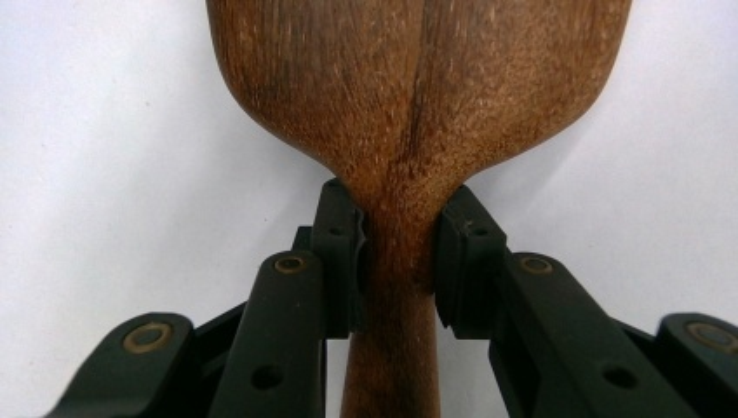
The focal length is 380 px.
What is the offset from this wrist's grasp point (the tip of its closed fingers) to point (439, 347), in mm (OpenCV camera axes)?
(12, 34, 1)

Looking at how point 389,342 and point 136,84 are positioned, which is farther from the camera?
point 136,84

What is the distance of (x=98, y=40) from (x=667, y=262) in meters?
0.18

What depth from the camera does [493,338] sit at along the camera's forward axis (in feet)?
0.25

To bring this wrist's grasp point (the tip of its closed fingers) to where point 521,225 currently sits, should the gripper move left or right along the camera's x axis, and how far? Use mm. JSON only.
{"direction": "right", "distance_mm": 34}

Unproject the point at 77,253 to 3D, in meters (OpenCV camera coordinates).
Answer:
(-0.094, 0.014, 0.120)

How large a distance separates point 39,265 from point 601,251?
6.84 inches

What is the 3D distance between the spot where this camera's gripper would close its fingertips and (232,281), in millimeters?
54

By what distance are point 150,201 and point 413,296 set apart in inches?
3.42

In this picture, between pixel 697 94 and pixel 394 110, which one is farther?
pixel 697 94

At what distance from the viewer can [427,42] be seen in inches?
2.37

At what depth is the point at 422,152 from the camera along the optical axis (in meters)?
0.07

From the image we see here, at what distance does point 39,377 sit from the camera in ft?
0.42

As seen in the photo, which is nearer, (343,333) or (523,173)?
(343,333)

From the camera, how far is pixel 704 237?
10.3cm

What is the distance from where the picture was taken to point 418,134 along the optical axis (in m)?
0.07

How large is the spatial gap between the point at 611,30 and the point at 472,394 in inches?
4.02

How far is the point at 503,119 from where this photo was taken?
64 mm

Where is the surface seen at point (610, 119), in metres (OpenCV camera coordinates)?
(0.065, -0.024, 0.101)

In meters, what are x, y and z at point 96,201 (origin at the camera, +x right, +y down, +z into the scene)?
(-0.085, -0.003, 0.117)

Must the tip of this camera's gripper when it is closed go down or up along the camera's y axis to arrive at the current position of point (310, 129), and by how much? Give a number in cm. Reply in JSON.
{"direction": "up", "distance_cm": 2.2}

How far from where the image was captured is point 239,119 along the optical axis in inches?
4.32

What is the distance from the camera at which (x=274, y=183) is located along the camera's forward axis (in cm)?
11.2

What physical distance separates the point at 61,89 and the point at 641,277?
179mm
